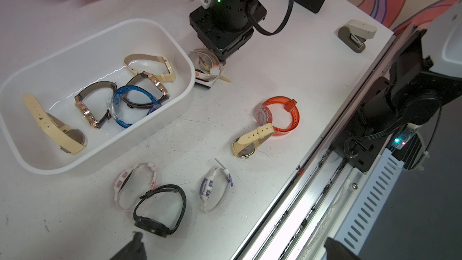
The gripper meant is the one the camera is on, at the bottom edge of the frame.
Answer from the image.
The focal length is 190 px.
- tool tip to the cream strap watch at pixel (x=54, y=127) along axis (cm): 17
- tool tip to the orange translucent watch at pixel (x=282, y=115) along axis (cm): 27
- tool tip to the white-and-pink watch at pixel (x=133, y=182) along axis (cm): 17
- tool tip to the black watch at pixel (x=160, y=209) along axis (cm): 14
- tool tip to the blue translucent watch at pixel (x=130, y=110) along axis (cm): 25
- the orange translucent watch at pixel (x=282, y=115) horizontal offset from tool tip (cm): right: 9
- the cream strap watch at pixel (x=54, y=127) lateral offset from jaws (cm): left: 24
- left or right from the gripper to the black watch at pixel (x=160, y=209): left
